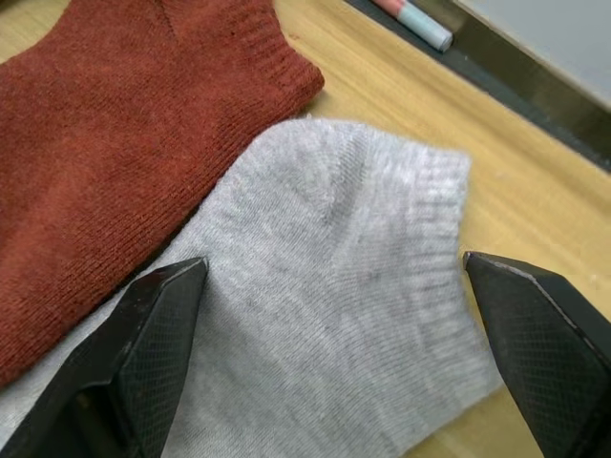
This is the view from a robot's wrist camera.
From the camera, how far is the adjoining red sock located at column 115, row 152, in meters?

0.108 meters.

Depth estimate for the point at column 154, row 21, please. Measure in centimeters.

12.5 centimeters.

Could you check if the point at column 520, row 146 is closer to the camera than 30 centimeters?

Yes.

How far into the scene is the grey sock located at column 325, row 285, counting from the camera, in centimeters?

9.9 centimeters.

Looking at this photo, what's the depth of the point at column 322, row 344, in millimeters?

95 millimeters.

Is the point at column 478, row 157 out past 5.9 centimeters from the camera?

Yes.

